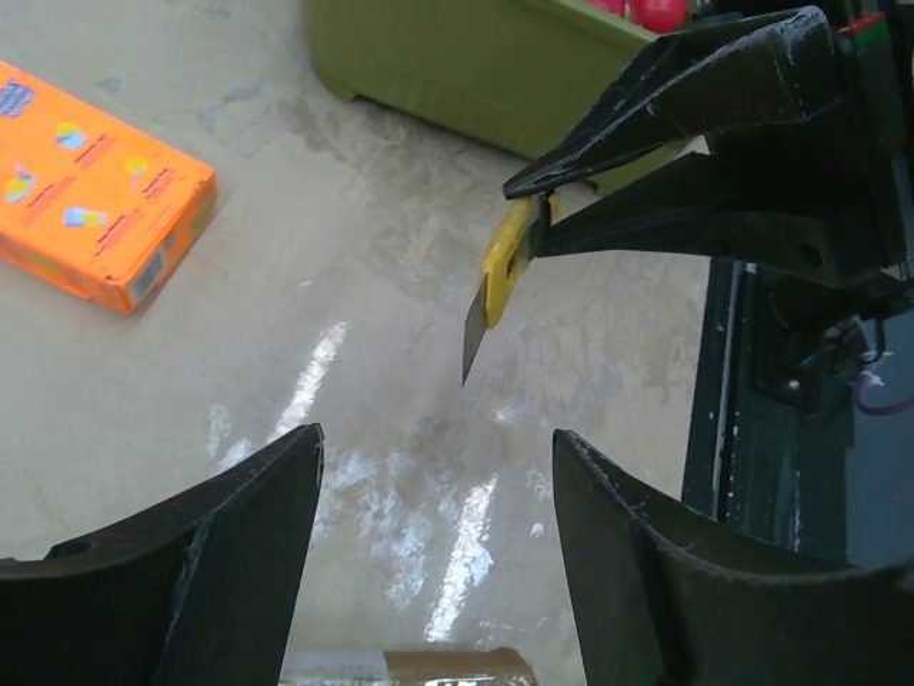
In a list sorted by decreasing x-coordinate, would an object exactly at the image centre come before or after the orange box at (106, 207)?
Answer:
Before
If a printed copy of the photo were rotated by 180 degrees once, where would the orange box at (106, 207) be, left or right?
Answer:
Right
